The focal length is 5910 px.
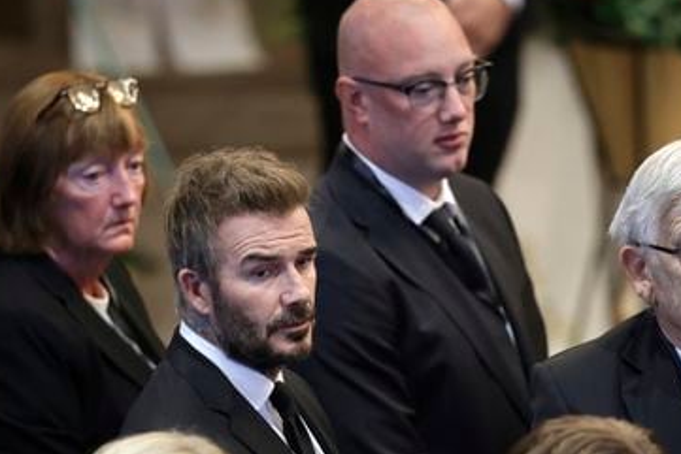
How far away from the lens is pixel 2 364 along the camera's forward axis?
10.1m

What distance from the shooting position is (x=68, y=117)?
1037 centimetres

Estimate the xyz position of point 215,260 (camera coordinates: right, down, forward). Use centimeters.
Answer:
(-19, 5, 911)

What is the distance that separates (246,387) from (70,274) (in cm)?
144

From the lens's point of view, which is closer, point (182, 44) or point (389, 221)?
point (389, 221)

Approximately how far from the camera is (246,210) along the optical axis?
9.14 meters

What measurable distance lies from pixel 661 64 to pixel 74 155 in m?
6.44

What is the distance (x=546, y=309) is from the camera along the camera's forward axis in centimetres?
1779

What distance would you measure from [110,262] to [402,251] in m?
0.78

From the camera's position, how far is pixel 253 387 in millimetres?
9084

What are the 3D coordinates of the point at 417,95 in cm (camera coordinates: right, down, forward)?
(14, -23, 1044)

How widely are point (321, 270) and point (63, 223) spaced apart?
516 millimetres

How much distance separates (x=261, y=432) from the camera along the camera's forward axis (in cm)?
898

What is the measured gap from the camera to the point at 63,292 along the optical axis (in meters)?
10.3

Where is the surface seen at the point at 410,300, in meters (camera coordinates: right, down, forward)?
(0.12, 0.13, 10.13)

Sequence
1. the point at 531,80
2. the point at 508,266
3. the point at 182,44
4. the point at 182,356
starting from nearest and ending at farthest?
the point at 182,356, the point at 508,266, the point at 531,80, the point at 182,44

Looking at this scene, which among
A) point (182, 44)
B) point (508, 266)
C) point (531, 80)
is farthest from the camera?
point (182, 44)

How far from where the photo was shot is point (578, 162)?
17706mm

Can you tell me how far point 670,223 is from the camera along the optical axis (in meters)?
9.04

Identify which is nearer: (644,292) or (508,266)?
(644,292)

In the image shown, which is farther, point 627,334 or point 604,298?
point 604,298

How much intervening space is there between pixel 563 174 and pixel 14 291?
297 inches

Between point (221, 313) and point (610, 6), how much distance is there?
7.64 meters
